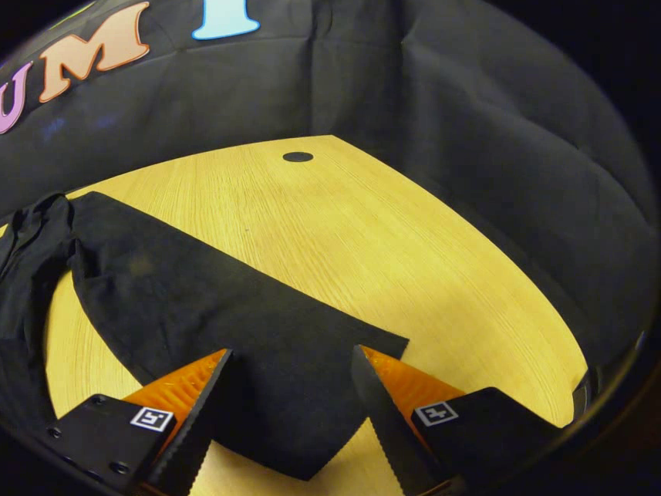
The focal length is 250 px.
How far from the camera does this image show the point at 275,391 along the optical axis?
0.129m

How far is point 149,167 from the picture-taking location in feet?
1.377

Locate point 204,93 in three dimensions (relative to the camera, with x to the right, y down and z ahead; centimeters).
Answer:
(-26.7, -42.2, 43.6)

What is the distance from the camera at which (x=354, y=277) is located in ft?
0.698

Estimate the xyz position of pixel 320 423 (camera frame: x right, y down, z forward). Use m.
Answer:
(0.000, 0.116, 0.116)

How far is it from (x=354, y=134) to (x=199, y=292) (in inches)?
24.36

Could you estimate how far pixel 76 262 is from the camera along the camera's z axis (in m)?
0.171

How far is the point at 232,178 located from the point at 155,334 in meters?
0.286

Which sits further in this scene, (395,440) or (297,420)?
(297,420)

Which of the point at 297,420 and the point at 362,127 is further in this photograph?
the point at 362,127

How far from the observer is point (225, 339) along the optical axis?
15.3 cm

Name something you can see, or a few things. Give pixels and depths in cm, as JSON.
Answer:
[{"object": "wooden table", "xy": [385, 245], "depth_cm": 24.9}]

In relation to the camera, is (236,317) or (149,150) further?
(149,150)

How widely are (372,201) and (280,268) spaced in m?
0.163

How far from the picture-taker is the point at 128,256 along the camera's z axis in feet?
0.652

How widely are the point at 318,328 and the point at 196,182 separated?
0.322 metres

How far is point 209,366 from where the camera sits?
0.355ft

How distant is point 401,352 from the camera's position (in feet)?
0.528
